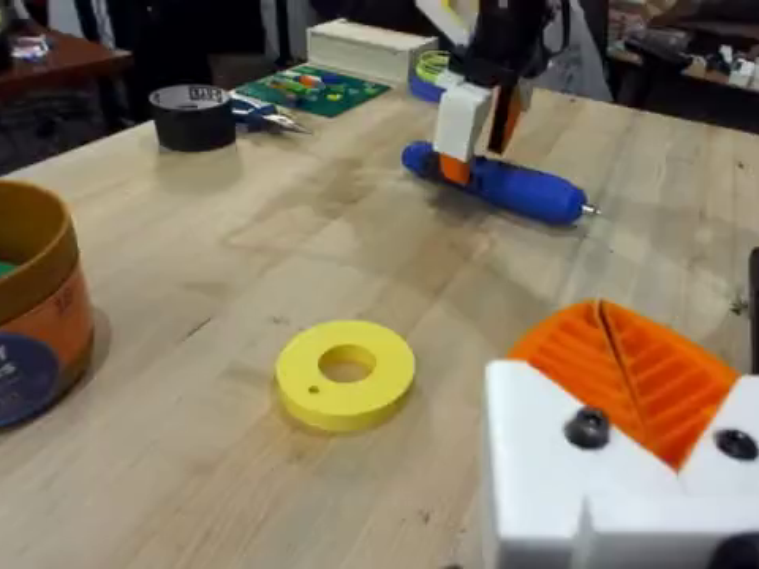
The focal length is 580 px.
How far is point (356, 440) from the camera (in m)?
0.346
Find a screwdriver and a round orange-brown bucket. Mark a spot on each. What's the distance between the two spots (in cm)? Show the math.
Screwdriver: pixel (535, 195), depth ≈ 56.6 cm
Round orange-brown bucket: pixel (26, 324), depth ≈ 30.2 cm
Difference in the image plane ≈ 32.2 cm
Depth difference = 56.6 - 30.2 = 26.4 cm
Distance = sqrt(difference in the image plane^2 + depth difference^2) = sqrt(32.2^2 + 26.4^2) = 41.6 cm
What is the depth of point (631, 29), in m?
1.756
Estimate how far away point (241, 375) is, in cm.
38.0
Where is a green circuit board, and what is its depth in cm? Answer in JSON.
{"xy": [328, 97], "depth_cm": 81.6}
